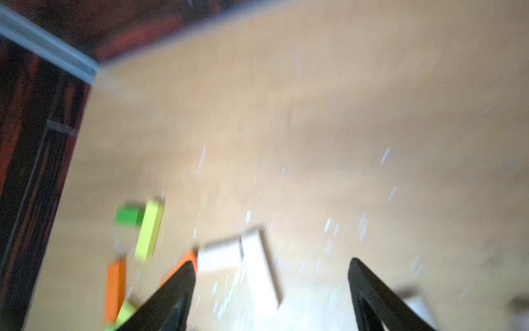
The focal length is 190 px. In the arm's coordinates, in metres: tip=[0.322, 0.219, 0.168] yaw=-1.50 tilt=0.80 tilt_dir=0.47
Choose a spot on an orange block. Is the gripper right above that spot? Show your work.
Orange block: at (116, 272)
Where the gripper would land: (312, 238)
Error right in the picture: about -0.349 m
Error up in the picture: about -0.070 m
Picture right, in the arm's axes = (cos(yaw), sin(yaw)) = (cos(-1.50), sin(-1.50)) = (0.071, -0.997)
Picture up, in the arm's axes = (-sin(yaw), cos(yaw)) = (0.997, 0.071)
Move = error right * picture right + error up * picture up = -0.349 * (0.071, -0.997) + (-0.070) * (0.997, 0.071) = (-0.095, 0.343) m
Goal = tip + move = (0.322, 0.219) + (-0.095, 0.343) = (0.227, 0.562) m
Distance to move = sqrt((-0.095)^2 + 0.343^2) = 0.356 m
Lined up (within 0.02 m)? 0.356 >= 0.02, so no
